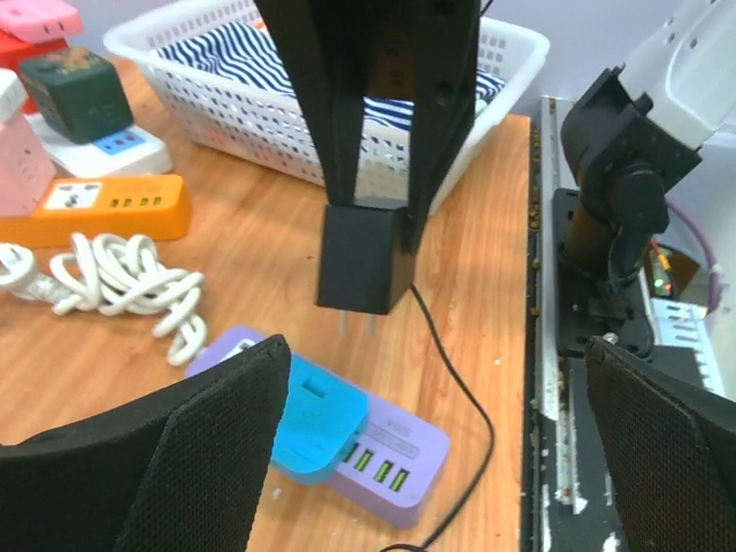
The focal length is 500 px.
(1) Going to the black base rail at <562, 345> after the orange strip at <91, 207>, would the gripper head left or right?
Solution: Right
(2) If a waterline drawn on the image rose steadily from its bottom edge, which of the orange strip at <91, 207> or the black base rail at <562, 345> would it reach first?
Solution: The black base rail
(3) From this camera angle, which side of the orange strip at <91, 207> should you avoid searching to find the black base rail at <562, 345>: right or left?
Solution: Left
